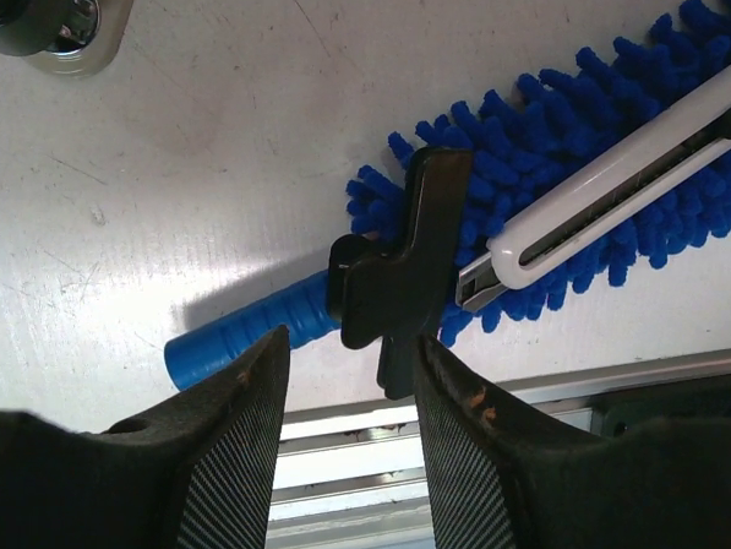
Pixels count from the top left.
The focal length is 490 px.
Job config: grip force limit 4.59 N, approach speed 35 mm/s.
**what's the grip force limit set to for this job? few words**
4.59 N

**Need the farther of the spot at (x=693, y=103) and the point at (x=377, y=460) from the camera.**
It would be the point at (x=377, y=460).

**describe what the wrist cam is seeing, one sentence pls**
Two dark ridged gripper fingers are in front of a scuffed pale surface holding a fluffy blue duster with a blue handle, a black plastic piece and a white-handled tool lying across the duster.

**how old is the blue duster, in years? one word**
Unknown

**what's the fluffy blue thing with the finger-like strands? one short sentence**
It looks like a microfiber duster.

